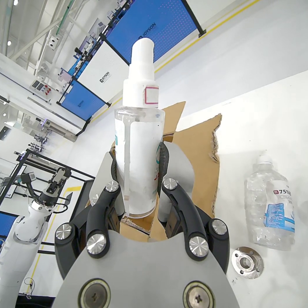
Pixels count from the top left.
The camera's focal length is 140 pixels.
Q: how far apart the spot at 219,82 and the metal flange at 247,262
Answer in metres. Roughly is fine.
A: 1.64 m
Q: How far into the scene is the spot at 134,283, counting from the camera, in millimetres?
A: 49 mm
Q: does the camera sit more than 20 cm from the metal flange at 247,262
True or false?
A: True
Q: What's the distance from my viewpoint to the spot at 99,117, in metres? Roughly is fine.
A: 4.11 m
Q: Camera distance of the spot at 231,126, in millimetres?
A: 431 mm
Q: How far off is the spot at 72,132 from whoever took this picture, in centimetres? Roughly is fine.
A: 454 cm
